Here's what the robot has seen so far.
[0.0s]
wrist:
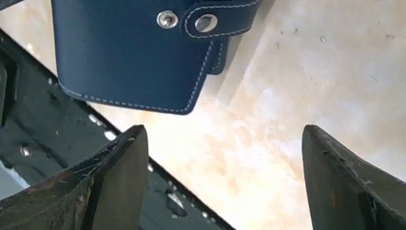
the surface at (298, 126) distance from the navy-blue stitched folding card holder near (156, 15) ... 0.088 m
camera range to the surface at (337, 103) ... 0.187 m
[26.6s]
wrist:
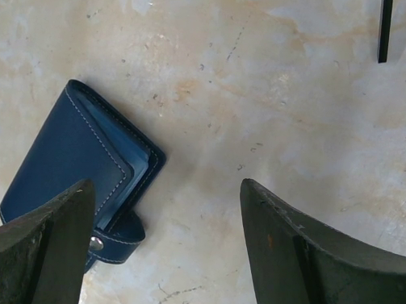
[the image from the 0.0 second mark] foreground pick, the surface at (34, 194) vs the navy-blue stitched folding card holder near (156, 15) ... the surface at (34, 194)
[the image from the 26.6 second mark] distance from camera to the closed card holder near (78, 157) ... 0.186 m
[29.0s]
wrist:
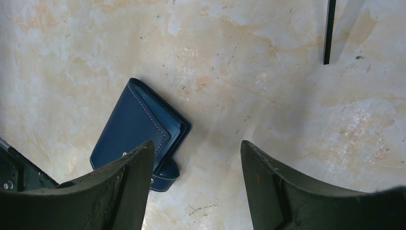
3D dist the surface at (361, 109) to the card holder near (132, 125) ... 0.174 m
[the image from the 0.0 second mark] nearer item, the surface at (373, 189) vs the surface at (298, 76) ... the surface at (373, 189)
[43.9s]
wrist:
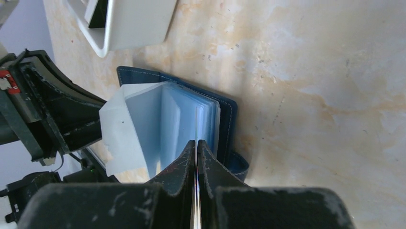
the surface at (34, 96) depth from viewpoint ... 0.182 m
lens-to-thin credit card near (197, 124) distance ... 0.157 m
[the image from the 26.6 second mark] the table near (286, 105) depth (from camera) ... 0.169 m
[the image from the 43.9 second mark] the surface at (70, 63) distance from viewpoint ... 0.446 m
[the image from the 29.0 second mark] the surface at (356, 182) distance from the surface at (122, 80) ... 0.218 m
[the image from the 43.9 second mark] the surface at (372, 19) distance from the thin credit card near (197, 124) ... 0.116 m
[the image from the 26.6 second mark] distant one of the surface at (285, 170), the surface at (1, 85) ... the surface at (1, 85)
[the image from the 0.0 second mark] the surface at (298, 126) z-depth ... 0.204 m
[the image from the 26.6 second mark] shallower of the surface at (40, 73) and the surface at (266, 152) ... the surface at (266, 152)
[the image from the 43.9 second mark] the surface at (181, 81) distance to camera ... 0.195 m
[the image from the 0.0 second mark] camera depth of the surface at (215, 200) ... 0.259 m
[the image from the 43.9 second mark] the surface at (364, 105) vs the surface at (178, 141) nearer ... the surface at (364, 105)
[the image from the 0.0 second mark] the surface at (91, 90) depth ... 0.193 m
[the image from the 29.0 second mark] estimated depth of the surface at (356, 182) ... 0.141 m
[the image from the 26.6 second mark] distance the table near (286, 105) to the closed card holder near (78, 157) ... 0.112 m
